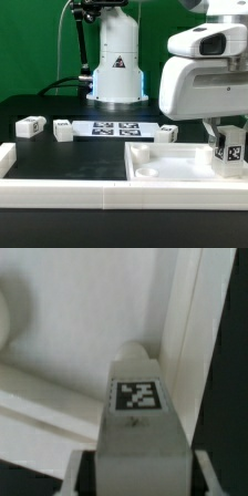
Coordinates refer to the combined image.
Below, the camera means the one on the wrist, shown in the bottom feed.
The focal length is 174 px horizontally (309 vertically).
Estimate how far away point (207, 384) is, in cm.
15.0
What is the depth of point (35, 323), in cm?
13.2
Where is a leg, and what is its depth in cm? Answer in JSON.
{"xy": [139, 414], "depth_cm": 7.2}
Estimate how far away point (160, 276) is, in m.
0.130
